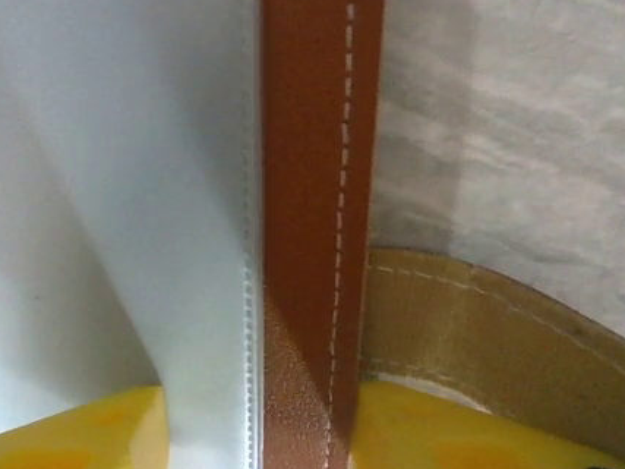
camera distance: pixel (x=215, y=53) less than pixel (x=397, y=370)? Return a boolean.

True

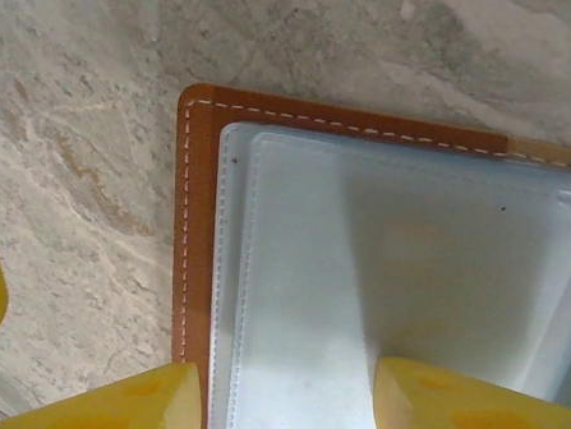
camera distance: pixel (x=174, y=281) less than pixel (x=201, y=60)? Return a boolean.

False

